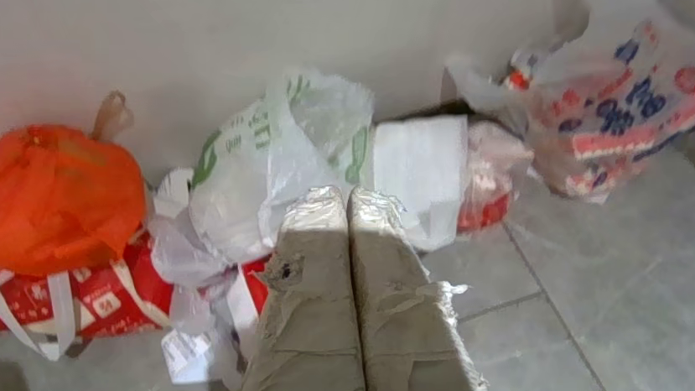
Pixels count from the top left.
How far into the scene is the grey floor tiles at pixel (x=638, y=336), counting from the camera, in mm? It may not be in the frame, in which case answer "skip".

828 millimeters.

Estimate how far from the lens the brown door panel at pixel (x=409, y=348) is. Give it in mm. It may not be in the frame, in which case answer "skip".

skip

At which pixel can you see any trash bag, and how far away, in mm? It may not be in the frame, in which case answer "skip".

(x=271, y=163), 663 millimeters

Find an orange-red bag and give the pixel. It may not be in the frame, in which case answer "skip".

(x=38, y=197)

